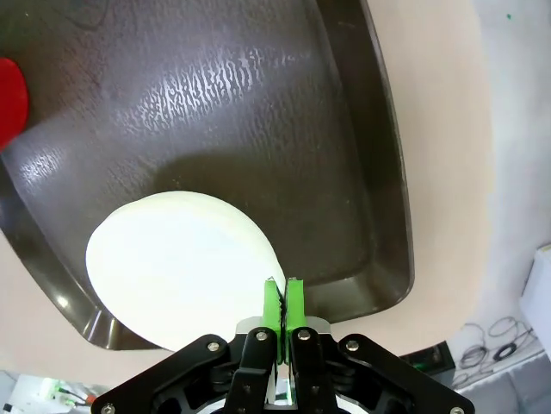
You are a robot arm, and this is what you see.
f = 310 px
Q1. Tell me the distance from the viewpoint to the tray @ <258, 103>. [cm]
A1. 15.9 cm.

Q2. How far does the camera sit from the point at <494, 222>, in cm?
A2. 122.3 cm.

Q3. How far away does the point at <290, 241> sit from the point where this was shot, in cm?
A3. 20.5 cm.

Q4. What's the depth to the point at <304, 97>, in cm?
A4. 15.7 cm.

Q5. Between the point at <366, 173> and the point at <498, 223>, which is further from where the shot was taken?
A5. The point at <498, 223>.

